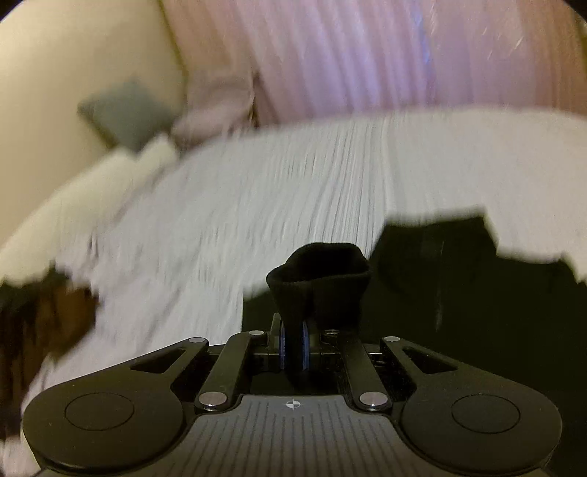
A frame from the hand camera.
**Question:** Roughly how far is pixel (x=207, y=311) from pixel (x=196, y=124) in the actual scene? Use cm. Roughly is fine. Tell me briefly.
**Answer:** Roughly 118 centimetres.

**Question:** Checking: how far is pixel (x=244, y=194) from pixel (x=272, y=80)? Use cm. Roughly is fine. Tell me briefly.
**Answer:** 94 centimetres

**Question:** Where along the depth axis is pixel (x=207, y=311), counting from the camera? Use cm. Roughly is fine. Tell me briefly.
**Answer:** Somewhere near 42 centimetres.

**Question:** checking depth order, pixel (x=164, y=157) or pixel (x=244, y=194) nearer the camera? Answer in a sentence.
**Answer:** Pixel (x=244, y=194) is the nearer one.

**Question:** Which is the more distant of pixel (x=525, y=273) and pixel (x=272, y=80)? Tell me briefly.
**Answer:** Farther: pixel (x=272, y=80)

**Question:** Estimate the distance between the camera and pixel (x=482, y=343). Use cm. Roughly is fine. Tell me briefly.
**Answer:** Estimated at 24 centimetres.

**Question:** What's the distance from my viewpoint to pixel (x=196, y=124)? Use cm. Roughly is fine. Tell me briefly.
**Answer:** Around 124 centimetres.

